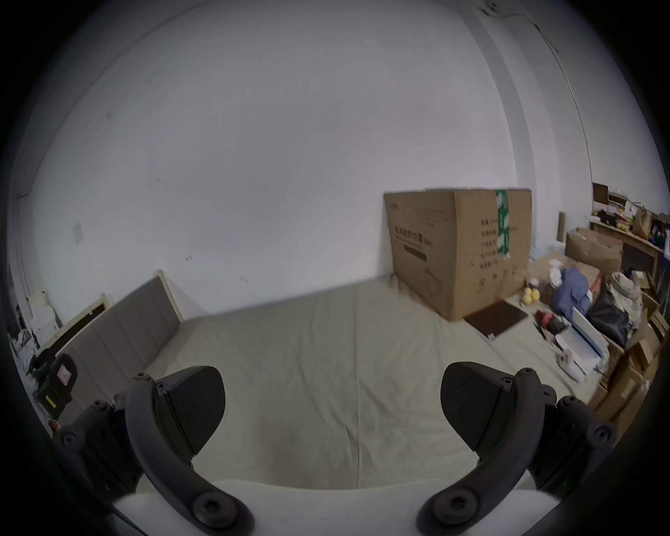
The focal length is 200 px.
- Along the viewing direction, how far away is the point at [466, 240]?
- In this image, the depth of the point at [466, 240] is roughly 0.582m.
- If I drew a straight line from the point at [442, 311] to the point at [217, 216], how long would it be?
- The segment joining the point at [442, 311] and the point at [217, 216] has a length of 1.245m.
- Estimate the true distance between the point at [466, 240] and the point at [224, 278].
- The actual distance between the point at [466, 240] and the point at [224, 278] is close to 1.254m.
